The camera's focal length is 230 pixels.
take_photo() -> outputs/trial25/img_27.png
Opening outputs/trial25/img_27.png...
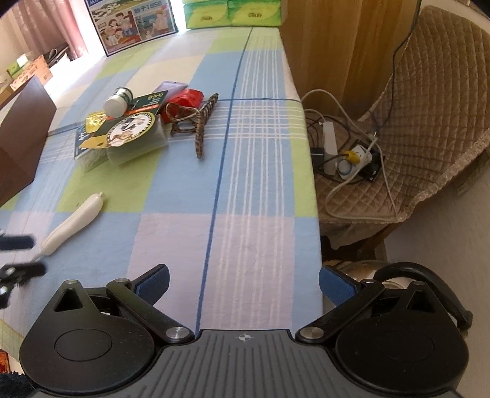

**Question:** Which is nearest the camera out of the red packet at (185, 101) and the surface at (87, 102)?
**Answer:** the red packet at (185, 101)

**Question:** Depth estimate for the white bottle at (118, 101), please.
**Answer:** around 9.1 inches

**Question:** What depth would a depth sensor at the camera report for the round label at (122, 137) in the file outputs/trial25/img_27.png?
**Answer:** around 8.6 inches

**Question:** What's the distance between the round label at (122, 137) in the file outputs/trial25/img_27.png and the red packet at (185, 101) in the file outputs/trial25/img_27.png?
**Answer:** around 3.6 inches

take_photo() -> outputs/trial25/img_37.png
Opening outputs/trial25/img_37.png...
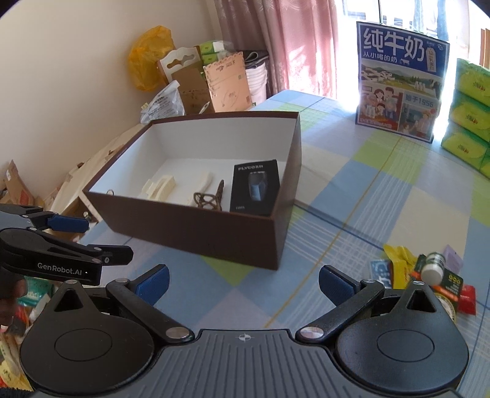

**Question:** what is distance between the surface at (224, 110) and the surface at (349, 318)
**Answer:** around 53.8 inches

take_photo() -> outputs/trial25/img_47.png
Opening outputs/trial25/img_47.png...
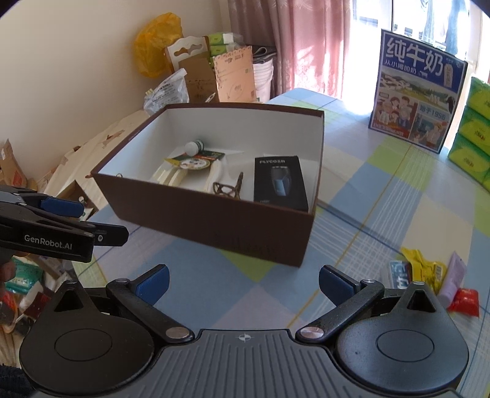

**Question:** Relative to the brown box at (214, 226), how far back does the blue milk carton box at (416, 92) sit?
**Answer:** around 3.3 inches

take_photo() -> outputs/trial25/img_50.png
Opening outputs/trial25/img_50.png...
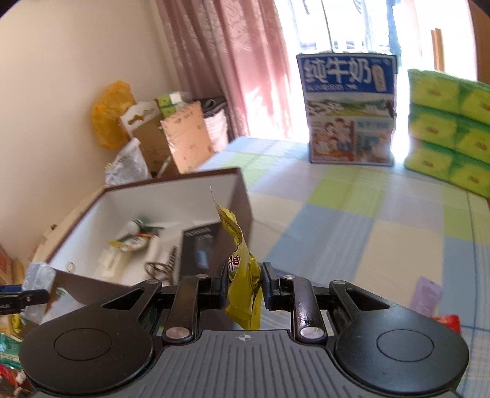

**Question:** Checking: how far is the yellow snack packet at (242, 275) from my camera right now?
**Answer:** around 4.6 inches

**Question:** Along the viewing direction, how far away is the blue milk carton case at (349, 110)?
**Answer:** around 17.2 inches

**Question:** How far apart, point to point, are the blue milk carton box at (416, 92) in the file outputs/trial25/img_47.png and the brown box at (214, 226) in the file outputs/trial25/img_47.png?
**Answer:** around 21.4 inches

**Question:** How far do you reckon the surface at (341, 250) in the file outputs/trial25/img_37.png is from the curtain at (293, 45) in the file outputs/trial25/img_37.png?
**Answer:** around 61.1 inches

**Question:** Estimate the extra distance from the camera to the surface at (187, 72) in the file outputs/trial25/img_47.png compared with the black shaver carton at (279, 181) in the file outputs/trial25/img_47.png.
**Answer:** around 29.1 inches

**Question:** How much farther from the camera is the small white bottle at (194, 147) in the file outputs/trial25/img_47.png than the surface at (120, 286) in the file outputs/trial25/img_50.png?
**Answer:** 9.5 inches

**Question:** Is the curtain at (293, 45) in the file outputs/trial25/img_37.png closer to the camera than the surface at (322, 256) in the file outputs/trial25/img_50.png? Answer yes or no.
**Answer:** no

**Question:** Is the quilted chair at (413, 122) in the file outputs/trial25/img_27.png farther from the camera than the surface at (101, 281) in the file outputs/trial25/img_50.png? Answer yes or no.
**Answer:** yes

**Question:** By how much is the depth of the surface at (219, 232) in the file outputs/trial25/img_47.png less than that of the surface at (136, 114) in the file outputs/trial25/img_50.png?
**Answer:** 40.6 inches

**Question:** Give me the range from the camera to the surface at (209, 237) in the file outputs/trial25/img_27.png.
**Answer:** around 7.8 inches

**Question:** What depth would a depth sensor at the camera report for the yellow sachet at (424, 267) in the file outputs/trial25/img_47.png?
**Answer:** around 9.7 inches

